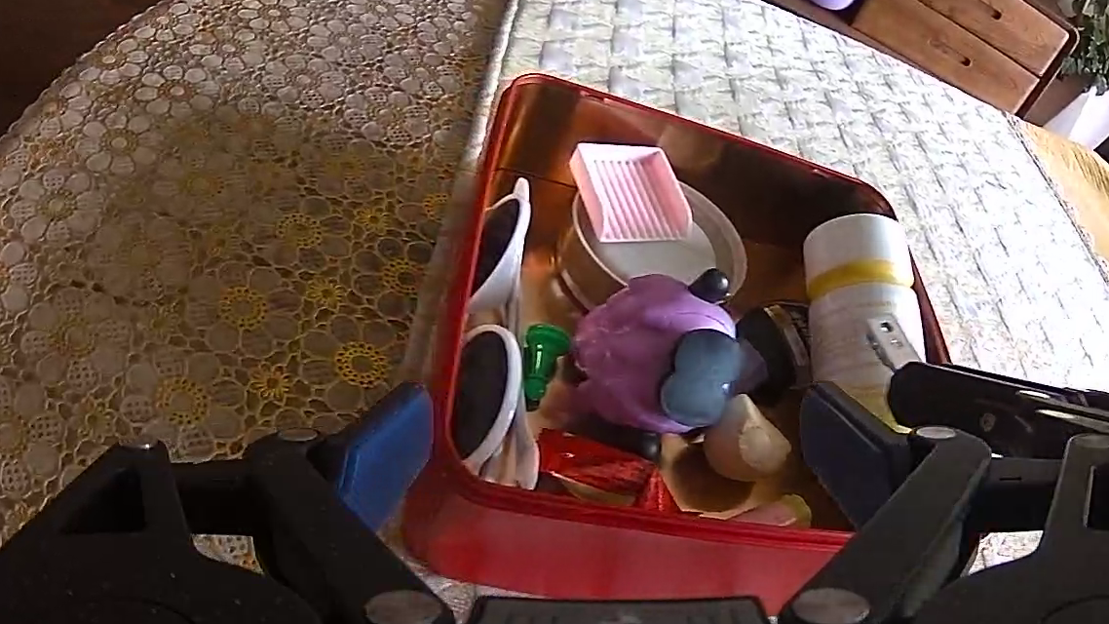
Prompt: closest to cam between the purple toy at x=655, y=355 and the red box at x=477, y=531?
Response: The closer one is the red box.

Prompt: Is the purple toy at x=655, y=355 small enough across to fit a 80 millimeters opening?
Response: Yes.

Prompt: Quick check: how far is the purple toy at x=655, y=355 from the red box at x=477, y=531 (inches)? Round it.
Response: Looks like 3 inches.

